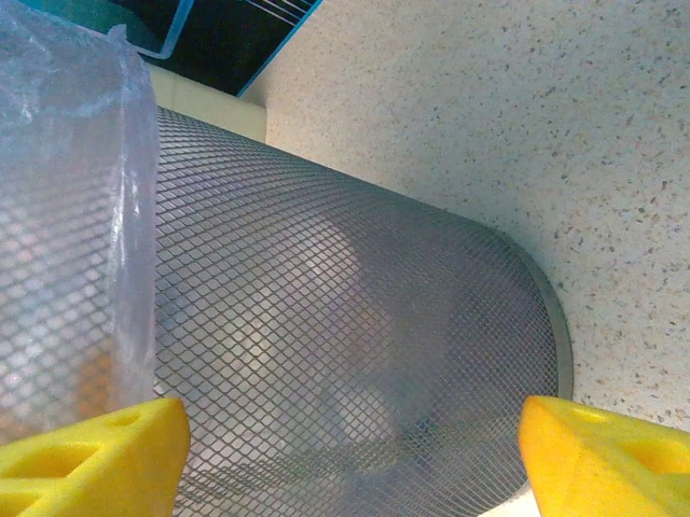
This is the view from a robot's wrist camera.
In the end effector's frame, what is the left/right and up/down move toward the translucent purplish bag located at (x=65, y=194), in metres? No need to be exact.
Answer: 0.07 m to the left, then 0.04 m up
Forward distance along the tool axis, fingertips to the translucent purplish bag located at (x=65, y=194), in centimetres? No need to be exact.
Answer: Roughly 3 cm
